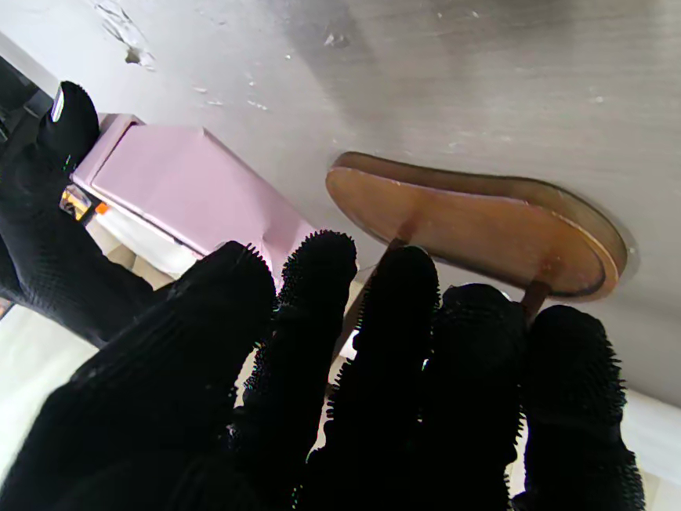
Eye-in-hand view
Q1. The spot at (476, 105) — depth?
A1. Roughly 22.9 cm

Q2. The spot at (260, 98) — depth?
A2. Roughly 34.6 cm

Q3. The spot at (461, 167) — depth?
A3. Roughly 28.1 cm

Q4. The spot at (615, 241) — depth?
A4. Roughly 24.8 cm

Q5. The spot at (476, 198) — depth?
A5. Roughly 27.3 cm

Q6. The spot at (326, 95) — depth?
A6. Roughly 29.4 cm

